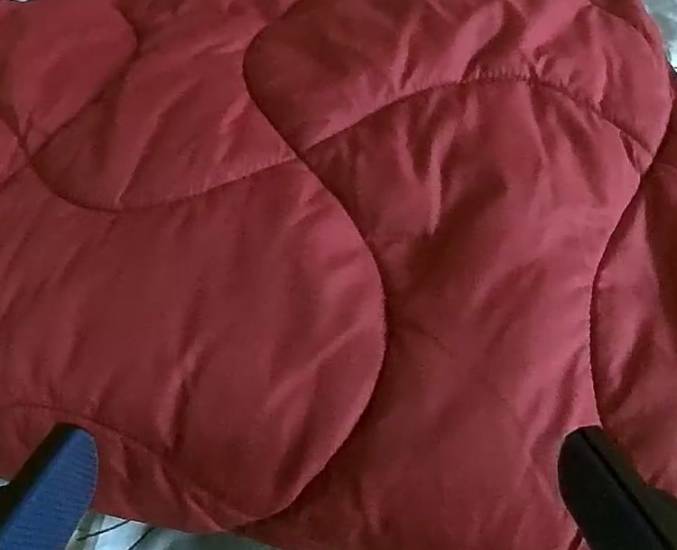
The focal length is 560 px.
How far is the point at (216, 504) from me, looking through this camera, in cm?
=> 15.5 centimeters from the camera.
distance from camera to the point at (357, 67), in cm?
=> 20.5 centimeters, roughly.
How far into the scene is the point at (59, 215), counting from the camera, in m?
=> Roughly 0.186 meters from the viewpoint.
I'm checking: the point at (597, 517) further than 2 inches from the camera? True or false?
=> true
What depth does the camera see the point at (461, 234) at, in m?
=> 0.170 meters, roughly.
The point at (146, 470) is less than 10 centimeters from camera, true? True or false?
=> false
